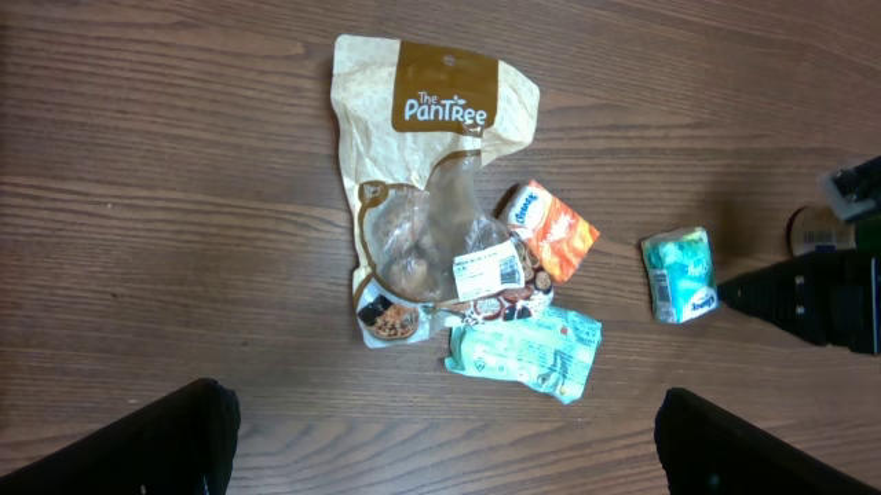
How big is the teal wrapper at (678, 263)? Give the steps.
Physical size ≈ 7.5 cm
Endpoints: (673, 232), (689, 319)
Apparent size = √((689 - 673)² + (319 - 232)²) = 88 px
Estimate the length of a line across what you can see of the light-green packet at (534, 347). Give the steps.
Physical size ≈ 10.6 cm
Endpoints: (460, 326), (591, 363)
Apparent size = √((591 - 460)² + (363 - 326)²) = 136 px
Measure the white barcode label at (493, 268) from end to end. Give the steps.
Physical size ≈ 4.7 cm
Endpoints: (454, 279), (519, 262)
Apparent size = √((519 - 454)² + (279 - 262)²) = 67 px
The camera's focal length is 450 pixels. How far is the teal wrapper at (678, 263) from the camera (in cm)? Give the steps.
Distance from the camera = focal length · physical size / apparent size = 450 · 7.5 / 88 = 38.4 cm
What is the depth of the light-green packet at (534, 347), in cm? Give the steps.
Distance from the camera = focal length · physical size / apparent size = 450 · 10.6 / 136 = 35.1 cm
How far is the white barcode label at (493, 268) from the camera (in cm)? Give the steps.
Distance from the camera = focal length · physical size / apparent size = 450 · 4.7 / 67 = 31.6 cm
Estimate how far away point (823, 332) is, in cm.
30.5
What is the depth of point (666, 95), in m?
0.41
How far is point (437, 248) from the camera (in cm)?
31.3
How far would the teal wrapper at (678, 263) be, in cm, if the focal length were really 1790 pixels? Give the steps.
Distance from the camera = focal length · physical size / apparent size = 1790 · 7.5 / 88 = 152.6 cm
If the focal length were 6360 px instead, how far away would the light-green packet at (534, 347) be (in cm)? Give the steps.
Distance from the camera = focal length · physical size / apparent size = 6360 · 10.6 / 136 = 495.7 cm
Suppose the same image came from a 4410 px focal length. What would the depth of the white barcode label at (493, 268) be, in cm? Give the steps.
Distance from the camera = focal length · physical size / apparent size = 4410 · 4.7 / 67 = 309.4 cm
